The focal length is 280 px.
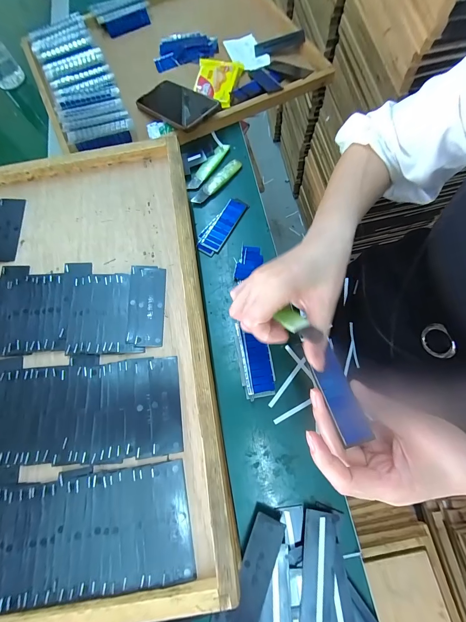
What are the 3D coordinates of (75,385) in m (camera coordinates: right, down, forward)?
(-0.163, 0.077, 0.292)

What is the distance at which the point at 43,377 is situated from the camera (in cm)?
29.6

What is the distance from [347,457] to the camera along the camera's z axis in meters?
0.23

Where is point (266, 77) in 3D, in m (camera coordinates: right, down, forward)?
(0.060, -0.417, 0.503)

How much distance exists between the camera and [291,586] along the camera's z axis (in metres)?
0.27

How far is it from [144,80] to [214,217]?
0.37 metres

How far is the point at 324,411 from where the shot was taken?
229mm

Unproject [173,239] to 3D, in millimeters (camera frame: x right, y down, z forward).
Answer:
(-72, -87, 344)

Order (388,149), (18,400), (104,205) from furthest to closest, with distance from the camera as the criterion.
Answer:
(104,205)
(388,149)
(18,400)

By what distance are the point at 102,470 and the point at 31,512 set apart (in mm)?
69

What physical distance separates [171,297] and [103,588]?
0.27 metres

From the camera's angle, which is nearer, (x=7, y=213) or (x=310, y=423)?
(x=310, y=423)

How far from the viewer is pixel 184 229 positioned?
12.96 inches

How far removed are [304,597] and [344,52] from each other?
101.3cm

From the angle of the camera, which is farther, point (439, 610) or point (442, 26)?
point (439, 610)

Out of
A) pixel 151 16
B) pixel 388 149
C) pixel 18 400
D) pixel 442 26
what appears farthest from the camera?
pixel 151 16

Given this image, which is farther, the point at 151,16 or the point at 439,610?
the point at 151,16

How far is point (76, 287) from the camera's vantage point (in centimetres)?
32.8

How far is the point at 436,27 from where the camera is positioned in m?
0.42

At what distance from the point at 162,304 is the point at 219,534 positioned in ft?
0.73

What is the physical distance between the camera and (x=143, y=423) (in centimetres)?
27.9

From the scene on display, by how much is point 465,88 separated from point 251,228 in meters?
0.26

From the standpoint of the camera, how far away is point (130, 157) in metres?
0.38
